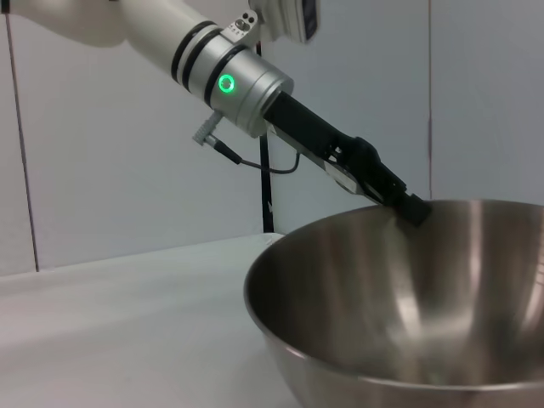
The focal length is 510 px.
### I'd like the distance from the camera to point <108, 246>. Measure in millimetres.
846 millimetres

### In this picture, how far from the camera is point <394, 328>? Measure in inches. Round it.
15 inches

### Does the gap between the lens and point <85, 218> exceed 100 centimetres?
no

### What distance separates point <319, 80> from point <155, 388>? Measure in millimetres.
554 millimetres

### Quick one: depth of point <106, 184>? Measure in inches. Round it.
33 inches

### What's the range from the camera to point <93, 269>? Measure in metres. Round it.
0.80 metres

